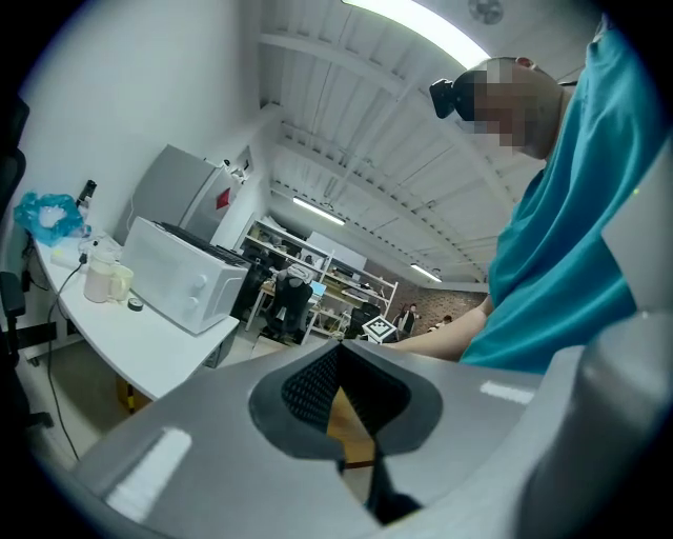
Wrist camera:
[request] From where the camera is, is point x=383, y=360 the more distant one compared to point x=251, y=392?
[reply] yep
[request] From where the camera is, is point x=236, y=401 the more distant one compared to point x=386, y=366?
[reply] nope
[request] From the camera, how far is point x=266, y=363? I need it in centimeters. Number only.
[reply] 6.9
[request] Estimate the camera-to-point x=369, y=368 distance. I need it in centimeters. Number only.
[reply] 7.7
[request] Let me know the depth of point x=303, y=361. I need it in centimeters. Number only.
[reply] 7.4
